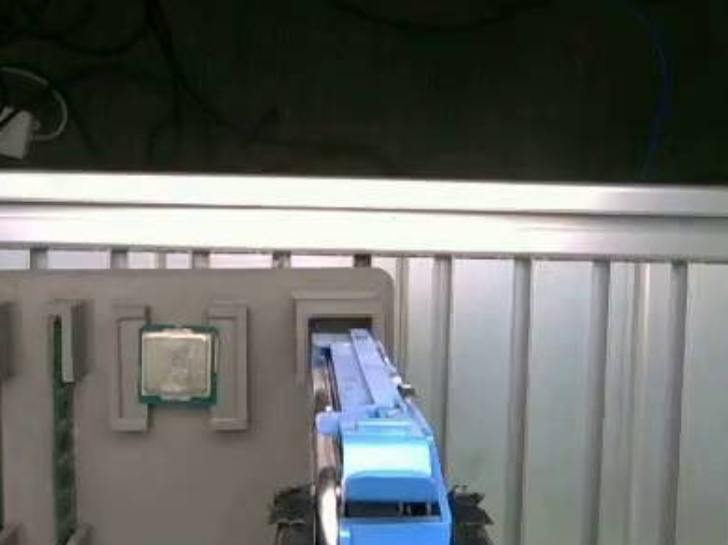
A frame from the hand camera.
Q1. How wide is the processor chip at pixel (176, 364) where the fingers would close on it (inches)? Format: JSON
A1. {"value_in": 1.4}

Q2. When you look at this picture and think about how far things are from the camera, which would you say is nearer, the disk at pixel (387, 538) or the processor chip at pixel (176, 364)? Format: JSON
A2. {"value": "disk"}

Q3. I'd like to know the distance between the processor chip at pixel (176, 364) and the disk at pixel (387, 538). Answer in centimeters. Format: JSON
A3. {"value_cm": 22.3}

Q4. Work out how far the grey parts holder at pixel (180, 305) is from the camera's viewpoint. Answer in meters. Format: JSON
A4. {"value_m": 0.350}

